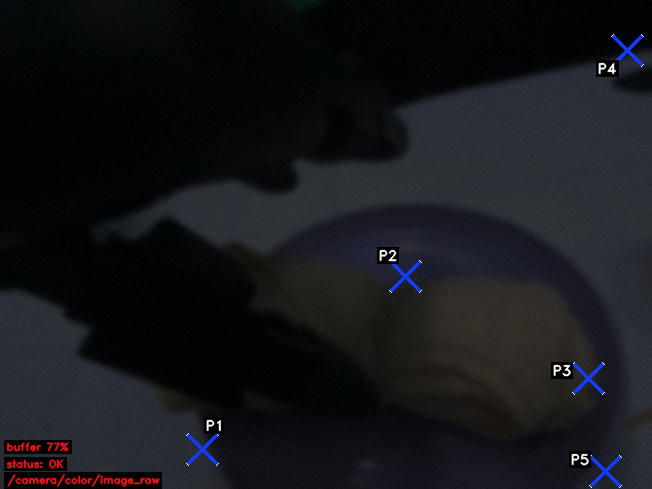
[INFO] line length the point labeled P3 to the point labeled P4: 75 centimeters
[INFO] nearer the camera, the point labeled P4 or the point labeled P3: the point labeled P3
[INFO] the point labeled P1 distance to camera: 19 centimeters
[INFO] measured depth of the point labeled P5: 15 centimeters
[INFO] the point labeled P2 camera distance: 24 centimeters
